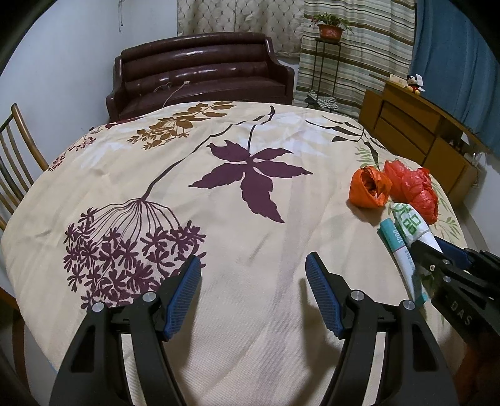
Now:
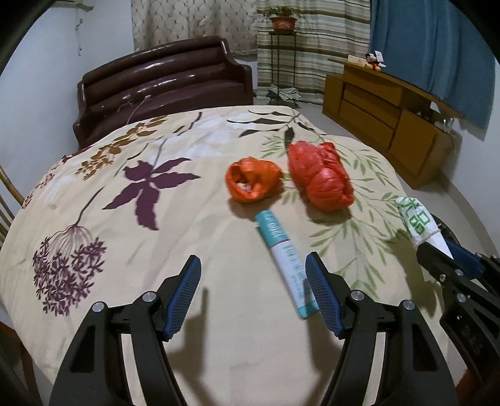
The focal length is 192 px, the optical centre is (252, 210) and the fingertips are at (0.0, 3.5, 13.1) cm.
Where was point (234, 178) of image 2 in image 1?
[364, 184]
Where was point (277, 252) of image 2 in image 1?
[400, 255]
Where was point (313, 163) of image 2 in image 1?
[417, 184]
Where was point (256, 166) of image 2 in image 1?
[381, 176]
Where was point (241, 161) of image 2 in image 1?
[367, 169]
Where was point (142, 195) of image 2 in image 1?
[246, 180]
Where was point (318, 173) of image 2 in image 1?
[420, 193]
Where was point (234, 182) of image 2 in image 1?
[366, 188]
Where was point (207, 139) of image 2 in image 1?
[302, 136]
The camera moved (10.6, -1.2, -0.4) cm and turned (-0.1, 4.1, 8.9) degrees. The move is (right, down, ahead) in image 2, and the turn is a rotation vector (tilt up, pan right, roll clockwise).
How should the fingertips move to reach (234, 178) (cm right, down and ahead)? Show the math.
Same point in image 1: (364, 184)
Lens distortion: too large to triangulate
Depth by eye ≈ 17.0 cm
Right of the camera = (x - centre x) * depth / focal length = (234 - 252) * 17.0 / 192 = -1.6 cm
Down from the camera = (y - centre y) * depth / focal length = (178 - 210) * 17.0 / 192 = -2.8 cm
From the fingertips = (right, down, depth) - fingertips = (-1.6, -2.8, 17.0) - (0.0, 3.5, 13.1) = (-1.6, -6.3, 3.9) cm
Is that point where the fingertips would close? no
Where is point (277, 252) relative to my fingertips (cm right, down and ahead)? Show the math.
Same point in image 1: (400, 255)
Lens distortion: too large to triangulate
Depth by eye ≈ 14.3 cm
Right of the camera = (x - centre x) * depth / focal length = (277 - 252) * 14.3 / 192 = 1.9 cm
Down from the camera = (y - centre y) * depth / focal length = (252 - 210) * 14.3 / 192 = 3.1 cm
From the fingertips = (right, down, depth) - fingertips = (1.9, 3.1, 14.3) - (0.0, 3.5, 13.1) = (1.9, -0.4, 1.2) cm
Is that point where the fingertips would close? maybe
